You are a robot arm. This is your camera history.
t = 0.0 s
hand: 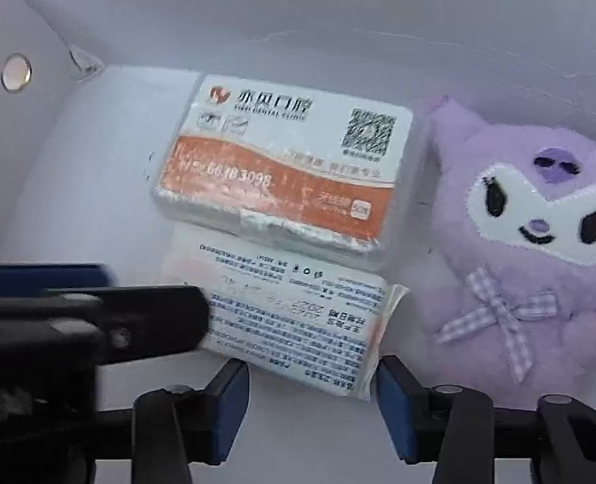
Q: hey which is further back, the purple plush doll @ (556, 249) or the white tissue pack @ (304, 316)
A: The white tissue pack
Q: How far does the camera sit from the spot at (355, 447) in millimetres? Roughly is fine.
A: 158 millimetres
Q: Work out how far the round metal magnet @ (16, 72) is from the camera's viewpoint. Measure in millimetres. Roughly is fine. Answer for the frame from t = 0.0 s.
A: 198 millimetres
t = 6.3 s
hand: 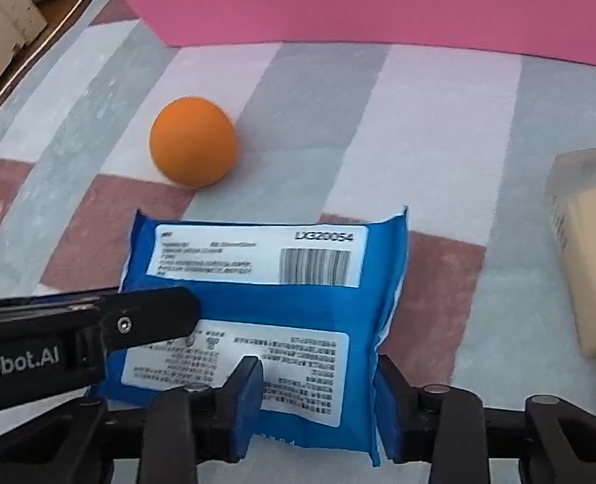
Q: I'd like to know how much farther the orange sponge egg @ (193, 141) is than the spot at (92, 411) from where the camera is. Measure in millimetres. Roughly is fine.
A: 126 millimetres
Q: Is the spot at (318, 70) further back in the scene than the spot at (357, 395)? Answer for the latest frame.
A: Yep
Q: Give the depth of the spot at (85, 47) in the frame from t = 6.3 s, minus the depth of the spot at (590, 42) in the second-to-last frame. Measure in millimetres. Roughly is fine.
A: 232 millimetres
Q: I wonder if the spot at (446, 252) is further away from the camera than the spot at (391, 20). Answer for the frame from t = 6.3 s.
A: Nope
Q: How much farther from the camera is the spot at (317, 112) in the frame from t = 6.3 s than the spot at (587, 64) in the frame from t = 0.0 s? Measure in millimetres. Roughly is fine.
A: 116 millimetres
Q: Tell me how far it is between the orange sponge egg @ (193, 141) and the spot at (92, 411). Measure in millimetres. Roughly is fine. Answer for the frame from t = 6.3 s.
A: 146 millimetres
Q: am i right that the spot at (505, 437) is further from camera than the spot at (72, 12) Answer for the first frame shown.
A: Nope
